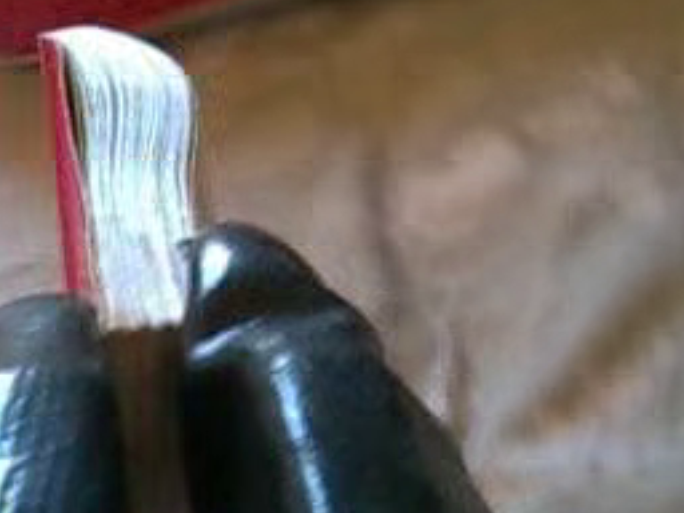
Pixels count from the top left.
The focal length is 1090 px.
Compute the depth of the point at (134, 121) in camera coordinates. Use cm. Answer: 11 cm.
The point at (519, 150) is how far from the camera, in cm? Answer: 52 cm.
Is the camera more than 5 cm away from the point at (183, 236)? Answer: Yes.
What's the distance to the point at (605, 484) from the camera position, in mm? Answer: 378 mm.
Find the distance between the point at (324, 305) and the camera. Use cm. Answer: 8 cm.
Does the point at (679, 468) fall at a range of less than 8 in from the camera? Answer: No.
